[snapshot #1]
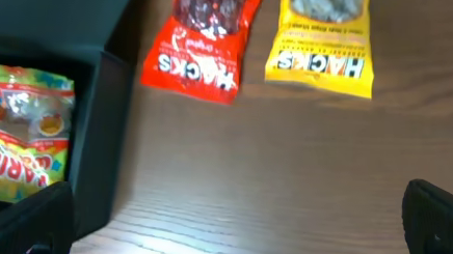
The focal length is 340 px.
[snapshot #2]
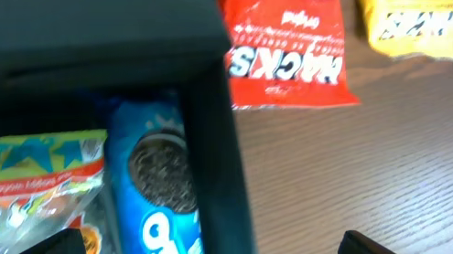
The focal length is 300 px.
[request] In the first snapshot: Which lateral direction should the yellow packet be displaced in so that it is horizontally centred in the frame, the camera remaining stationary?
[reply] Left.
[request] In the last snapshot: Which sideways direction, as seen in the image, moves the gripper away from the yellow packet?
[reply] Left.
